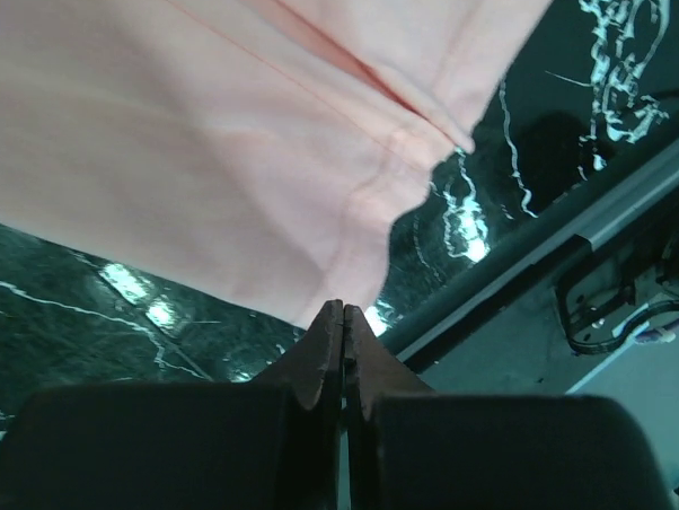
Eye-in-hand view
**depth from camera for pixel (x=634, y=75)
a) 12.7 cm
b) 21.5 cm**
b

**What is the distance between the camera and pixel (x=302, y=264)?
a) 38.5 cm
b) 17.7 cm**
b

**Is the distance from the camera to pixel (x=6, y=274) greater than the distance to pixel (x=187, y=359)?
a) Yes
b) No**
b

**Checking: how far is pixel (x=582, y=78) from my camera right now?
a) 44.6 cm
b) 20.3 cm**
b

